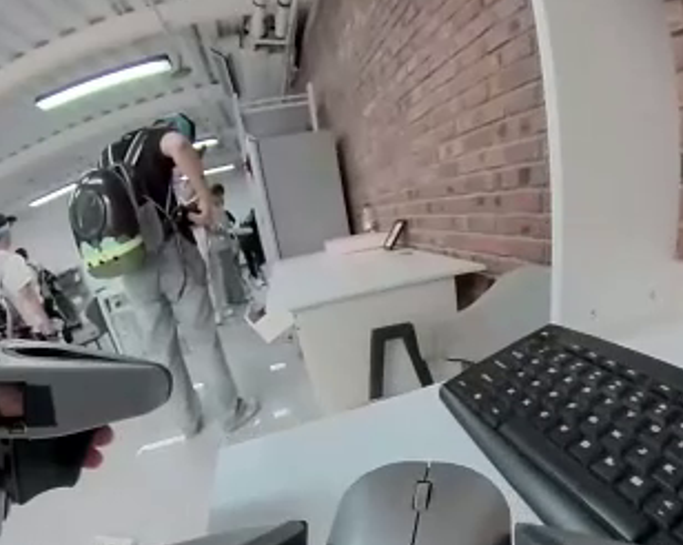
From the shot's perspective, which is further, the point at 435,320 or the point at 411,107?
the point at 411,107

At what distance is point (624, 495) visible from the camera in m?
0.103

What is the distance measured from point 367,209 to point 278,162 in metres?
0.709

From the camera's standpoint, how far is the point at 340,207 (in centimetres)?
233.8

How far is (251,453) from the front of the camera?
25.8cm

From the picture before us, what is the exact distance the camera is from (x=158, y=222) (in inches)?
55.05

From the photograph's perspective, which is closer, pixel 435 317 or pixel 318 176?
pixel 435 317

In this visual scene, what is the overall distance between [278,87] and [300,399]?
3.656 metres

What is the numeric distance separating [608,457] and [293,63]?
3.955 m

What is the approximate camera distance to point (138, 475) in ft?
4.489

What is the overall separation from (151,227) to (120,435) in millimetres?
1336

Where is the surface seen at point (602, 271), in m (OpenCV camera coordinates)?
(0.284, -0.016, 0.307)

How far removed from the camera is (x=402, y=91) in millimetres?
1294

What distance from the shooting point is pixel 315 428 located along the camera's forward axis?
10.76 inches

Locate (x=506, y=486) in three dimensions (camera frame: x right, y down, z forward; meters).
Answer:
(0.099, 0.128, 0.159)

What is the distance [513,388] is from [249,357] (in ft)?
8.694

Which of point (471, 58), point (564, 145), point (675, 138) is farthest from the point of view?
point (471, 58)

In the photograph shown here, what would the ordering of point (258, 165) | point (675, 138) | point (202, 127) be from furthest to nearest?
point (202, 127)
point (258, 165)
point (675, 138)

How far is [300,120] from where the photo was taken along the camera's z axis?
9.686ft

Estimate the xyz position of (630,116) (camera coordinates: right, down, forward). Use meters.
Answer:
(0.302, -0.196, 0.287)

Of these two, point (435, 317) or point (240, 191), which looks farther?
point (240, 191)

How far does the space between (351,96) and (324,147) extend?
1.395ft

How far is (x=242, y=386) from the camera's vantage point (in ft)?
7.065
